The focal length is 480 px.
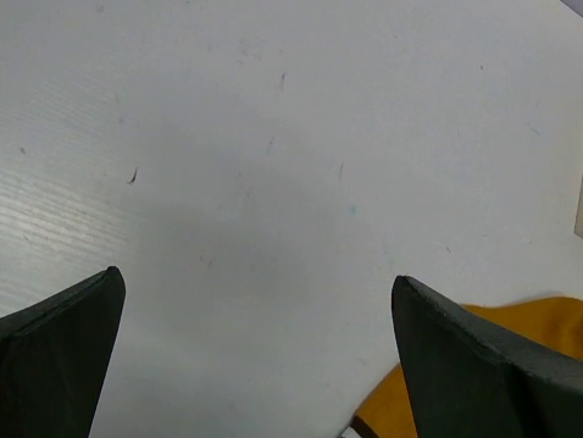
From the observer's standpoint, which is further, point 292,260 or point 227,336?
point 292,260

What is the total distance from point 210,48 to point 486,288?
0.320m

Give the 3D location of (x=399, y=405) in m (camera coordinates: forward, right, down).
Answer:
(0.383, 0.087, 0.150)

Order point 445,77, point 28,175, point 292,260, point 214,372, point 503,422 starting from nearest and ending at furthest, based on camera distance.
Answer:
point 503,422 < point 28,175 < point 214,372 < point 292,260 < point 445,77

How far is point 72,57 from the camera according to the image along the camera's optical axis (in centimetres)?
31.5

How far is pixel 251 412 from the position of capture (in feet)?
1.095

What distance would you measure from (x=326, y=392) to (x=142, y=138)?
0.230 metres

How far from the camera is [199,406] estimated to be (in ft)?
1.045

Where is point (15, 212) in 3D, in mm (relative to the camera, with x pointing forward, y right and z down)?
(288, -171, -4)

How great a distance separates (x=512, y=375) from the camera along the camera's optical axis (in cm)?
7.6

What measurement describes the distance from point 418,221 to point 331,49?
166mm

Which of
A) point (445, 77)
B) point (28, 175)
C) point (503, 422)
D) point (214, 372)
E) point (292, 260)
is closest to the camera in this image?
point (503, 422)

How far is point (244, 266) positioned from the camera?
34.6 centimetres

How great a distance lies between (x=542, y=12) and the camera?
0.534 m

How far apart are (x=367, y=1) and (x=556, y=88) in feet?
0.810

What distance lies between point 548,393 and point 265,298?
0.293 metres

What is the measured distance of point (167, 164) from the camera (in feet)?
1.091

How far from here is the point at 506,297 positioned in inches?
17.88

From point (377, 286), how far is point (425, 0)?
0.278m

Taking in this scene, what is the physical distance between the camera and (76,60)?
1.035 ft

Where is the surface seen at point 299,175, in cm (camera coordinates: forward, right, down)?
(37.7, 0.6, -3.4)

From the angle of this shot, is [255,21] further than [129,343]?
Yes

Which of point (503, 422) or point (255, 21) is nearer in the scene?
point (503, 422)
